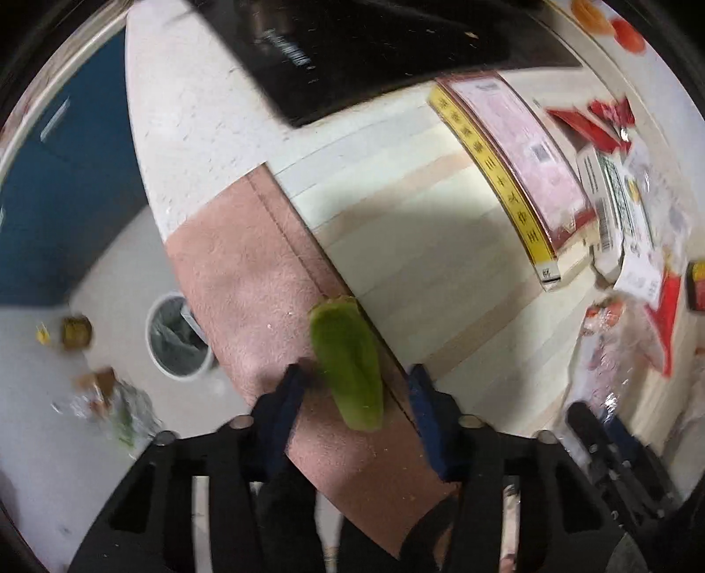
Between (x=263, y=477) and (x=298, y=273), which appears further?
(x=298, y=273)

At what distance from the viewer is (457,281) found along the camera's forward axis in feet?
0.420

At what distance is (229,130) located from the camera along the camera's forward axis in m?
0.125

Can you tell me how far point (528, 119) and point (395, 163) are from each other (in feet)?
0.319

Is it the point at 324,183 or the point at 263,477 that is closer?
the point at 263,477

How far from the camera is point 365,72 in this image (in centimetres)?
12.6

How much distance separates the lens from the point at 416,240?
127 mm

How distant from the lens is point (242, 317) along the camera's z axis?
0.404ft

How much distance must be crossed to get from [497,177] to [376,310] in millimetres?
98

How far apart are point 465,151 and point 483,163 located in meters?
0.014

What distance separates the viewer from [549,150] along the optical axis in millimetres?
114

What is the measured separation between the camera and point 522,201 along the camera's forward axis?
115 mm

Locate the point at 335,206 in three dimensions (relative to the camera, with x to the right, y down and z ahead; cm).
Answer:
(-0.9, -4.4, 12.6)

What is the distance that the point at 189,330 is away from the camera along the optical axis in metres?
0.748

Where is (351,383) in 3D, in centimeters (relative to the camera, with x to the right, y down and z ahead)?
(-0.1, 3.6, 10.9)

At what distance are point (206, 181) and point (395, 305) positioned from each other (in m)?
0.123

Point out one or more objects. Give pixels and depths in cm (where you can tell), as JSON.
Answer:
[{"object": "green vegetable scrap", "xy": [347, 361], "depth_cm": 10.8}, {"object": "pale wooden counter", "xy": [419, 246], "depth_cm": 12.7}, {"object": "grey-lined trash bin", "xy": [176, 337], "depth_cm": 70.6}, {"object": "black cooktop", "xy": [352, 48]}]

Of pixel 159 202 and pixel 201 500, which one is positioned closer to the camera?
pixel 159 202
